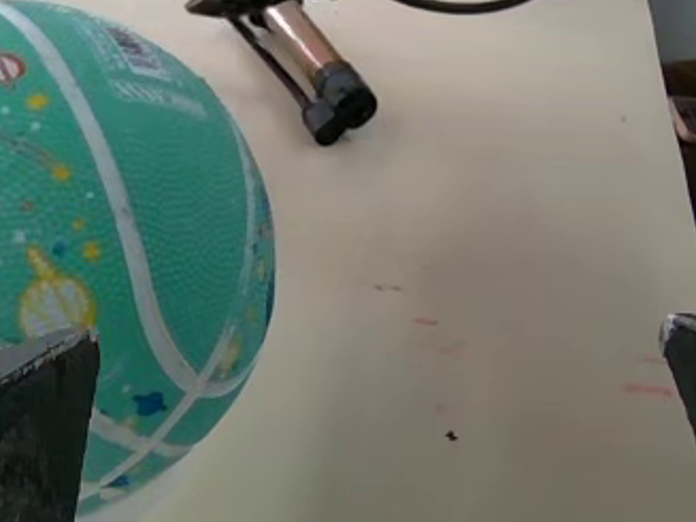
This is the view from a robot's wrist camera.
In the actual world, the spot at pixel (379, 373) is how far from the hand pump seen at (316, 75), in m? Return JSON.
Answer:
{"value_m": 0.214}
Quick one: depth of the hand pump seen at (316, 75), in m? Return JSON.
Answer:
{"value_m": 0.502}
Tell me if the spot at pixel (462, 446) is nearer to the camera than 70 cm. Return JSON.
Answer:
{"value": true}
